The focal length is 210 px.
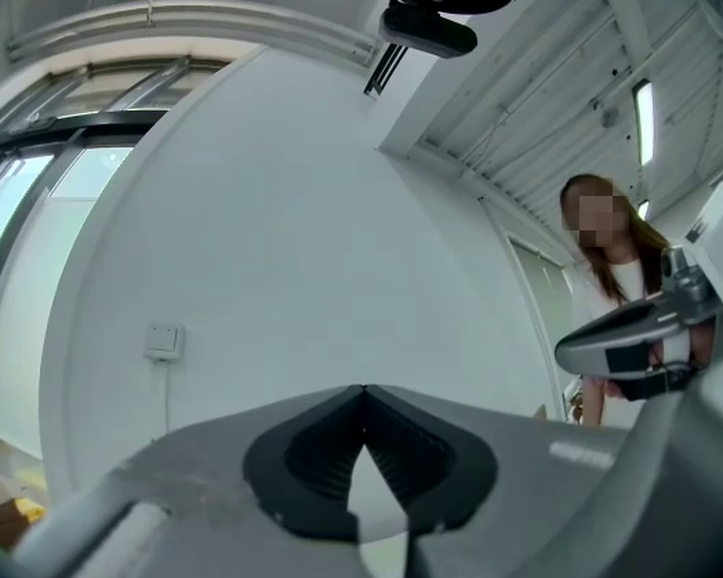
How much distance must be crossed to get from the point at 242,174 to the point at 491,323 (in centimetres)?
126.9

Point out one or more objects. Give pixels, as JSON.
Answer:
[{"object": "switch plate", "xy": [162, 340]}]

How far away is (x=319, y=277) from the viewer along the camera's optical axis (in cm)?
61.6

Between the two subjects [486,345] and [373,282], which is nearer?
[373,282]

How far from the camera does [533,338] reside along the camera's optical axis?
1114 mm

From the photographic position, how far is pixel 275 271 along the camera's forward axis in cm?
56.1

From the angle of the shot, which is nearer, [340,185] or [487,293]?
[340,185]

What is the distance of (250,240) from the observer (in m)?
0.56

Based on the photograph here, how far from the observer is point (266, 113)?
0.85m

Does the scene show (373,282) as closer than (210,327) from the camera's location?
No

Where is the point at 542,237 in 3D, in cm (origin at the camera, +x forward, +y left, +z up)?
(240.5, -263.5, 71.1)

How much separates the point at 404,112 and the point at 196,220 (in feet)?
3.80

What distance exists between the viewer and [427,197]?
3.732 feet

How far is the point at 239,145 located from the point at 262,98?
0.59 metres

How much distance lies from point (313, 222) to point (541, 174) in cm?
244.4

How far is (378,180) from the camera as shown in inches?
38.80

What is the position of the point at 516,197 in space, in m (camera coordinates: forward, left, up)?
(1.942, -1.792, 1.030)

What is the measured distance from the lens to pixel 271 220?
617 millimetres
